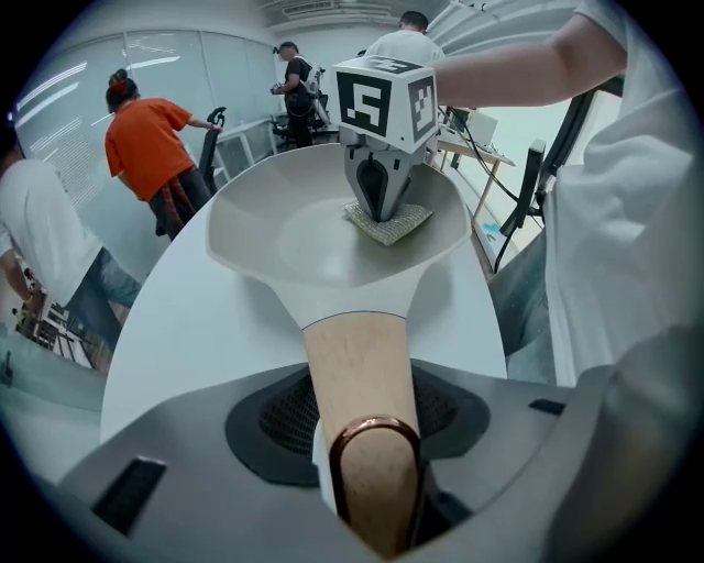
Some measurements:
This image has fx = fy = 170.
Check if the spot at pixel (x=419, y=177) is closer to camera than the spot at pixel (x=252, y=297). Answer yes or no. no
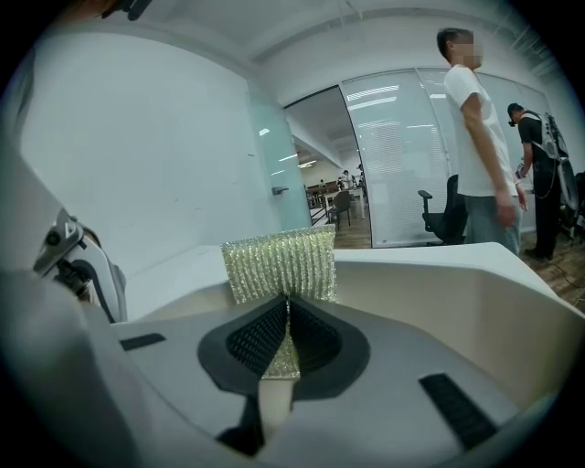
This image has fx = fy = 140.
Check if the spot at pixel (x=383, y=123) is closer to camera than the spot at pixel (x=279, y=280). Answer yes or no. no
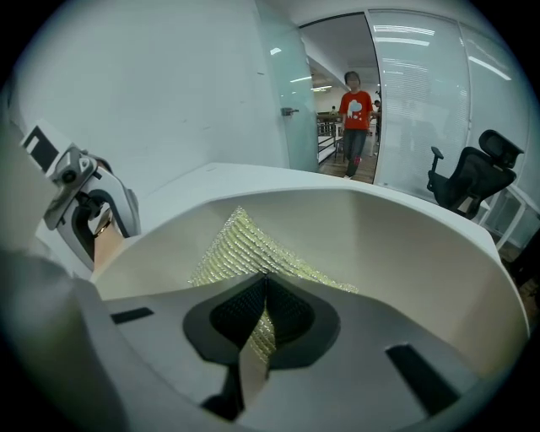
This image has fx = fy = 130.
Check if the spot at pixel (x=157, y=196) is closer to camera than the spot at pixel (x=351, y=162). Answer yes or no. yes
